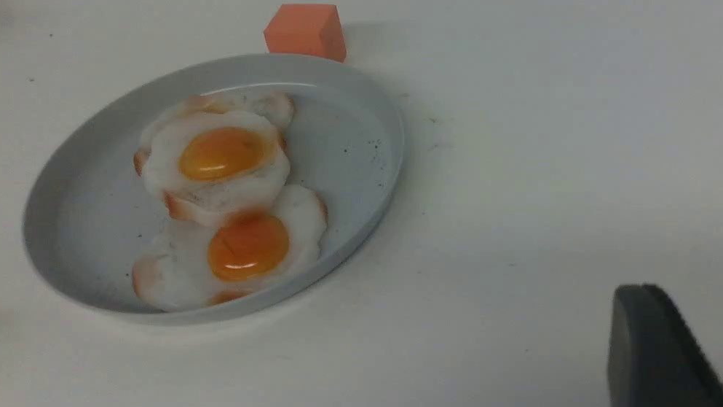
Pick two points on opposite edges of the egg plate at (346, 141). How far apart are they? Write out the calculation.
True span ≈ 18.2 cm
Edge pixels: (32, 264), (402, 119)
Span in pixels = √((402 - 32)² + (264 - 119)²) = 397 px
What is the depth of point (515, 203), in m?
0.315
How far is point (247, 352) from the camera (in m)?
0.271
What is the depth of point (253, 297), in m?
0.265
